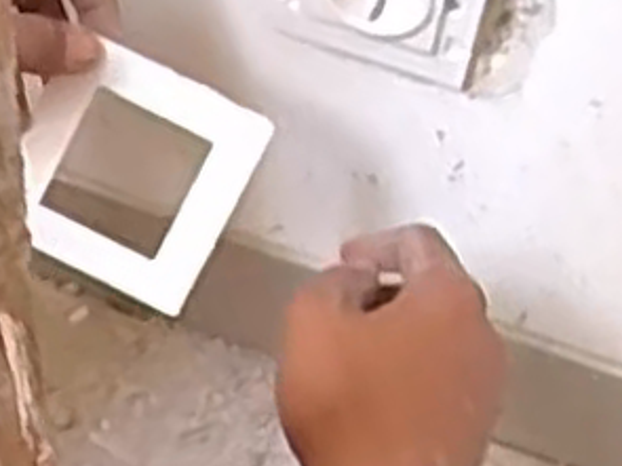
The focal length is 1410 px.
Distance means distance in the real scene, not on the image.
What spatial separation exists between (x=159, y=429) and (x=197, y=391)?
2.9cm

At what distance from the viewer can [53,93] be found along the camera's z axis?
52.9 cm

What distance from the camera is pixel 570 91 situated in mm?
564

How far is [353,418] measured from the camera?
0.467 metres

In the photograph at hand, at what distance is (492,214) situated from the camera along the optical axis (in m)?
0.623

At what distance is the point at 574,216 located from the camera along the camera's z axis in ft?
1.995

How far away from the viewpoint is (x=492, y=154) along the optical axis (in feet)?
1.977

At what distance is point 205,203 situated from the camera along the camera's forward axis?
0.542 m

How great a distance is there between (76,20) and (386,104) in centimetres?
14.2

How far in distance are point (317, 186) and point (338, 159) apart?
2.4 cm

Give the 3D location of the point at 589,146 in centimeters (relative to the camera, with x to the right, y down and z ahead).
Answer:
(11.0, -3.5, 58.0)

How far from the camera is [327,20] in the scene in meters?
0.576

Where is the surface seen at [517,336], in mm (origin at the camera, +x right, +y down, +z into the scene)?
(94, 47, 670)

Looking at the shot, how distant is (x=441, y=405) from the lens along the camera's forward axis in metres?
0.484

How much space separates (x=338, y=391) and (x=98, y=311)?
0.319 meters

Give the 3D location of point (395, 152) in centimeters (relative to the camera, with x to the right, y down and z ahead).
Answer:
(3.6, -3.5, 61.9)

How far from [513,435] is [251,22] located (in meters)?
0.261
